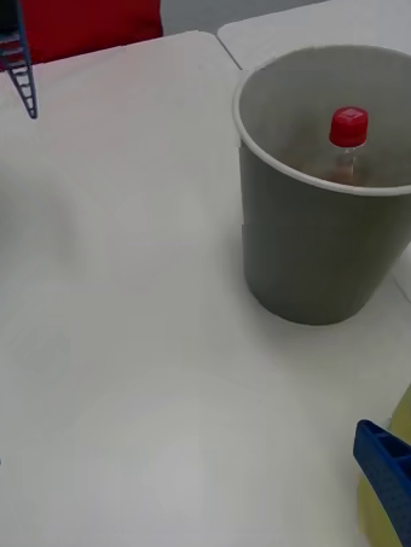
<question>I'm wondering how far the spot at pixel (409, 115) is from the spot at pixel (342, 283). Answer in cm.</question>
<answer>17.6 cm</answer>
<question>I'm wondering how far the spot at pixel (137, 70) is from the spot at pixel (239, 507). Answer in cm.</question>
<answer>73.2 cm</answer>
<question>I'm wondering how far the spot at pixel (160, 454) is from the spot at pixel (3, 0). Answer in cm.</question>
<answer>42.9 cm</answer>
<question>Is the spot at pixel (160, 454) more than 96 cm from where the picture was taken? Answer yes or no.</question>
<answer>No</answer>
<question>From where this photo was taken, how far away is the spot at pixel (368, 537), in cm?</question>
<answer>40.9 cm</answer>
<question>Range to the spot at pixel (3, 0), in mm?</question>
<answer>401 mm</answer>
